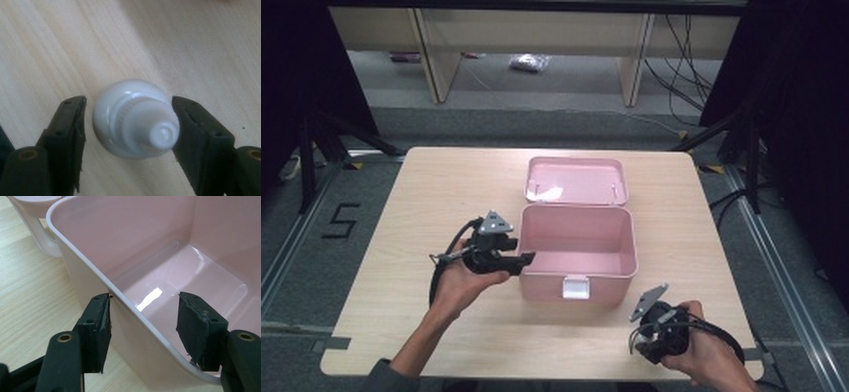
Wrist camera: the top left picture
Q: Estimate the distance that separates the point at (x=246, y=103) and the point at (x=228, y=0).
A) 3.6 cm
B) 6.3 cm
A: B
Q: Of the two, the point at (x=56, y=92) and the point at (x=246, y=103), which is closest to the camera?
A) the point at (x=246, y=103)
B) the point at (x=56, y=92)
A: B
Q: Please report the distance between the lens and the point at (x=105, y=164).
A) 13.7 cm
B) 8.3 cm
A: A
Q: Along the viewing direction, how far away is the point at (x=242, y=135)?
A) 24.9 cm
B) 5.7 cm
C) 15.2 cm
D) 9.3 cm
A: C
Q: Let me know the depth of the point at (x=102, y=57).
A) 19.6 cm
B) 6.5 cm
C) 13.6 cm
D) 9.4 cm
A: C
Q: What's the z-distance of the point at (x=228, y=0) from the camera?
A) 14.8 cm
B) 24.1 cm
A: A
